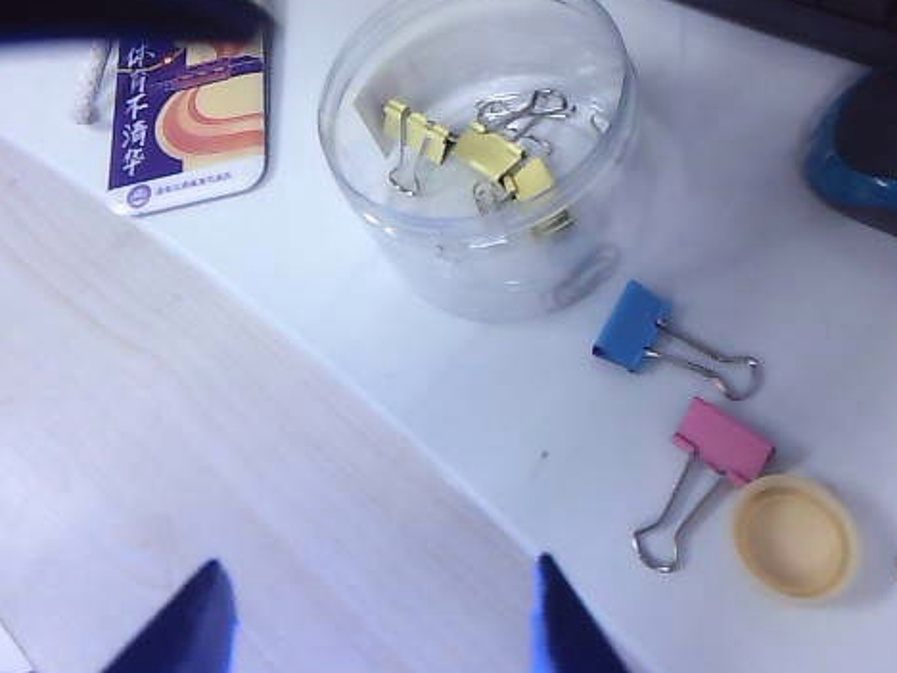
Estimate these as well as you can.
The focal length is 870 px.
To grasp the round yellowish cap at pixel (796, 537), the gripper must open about 3 cm.
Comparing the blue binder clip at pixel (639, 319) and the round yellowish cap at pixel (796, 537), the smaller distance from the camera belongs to the round yellowish cap.
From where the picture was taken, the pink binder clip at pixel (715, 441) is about 25 cm away.
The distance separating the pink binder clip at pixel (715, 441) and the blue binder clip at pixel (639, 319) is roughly 4 cm.
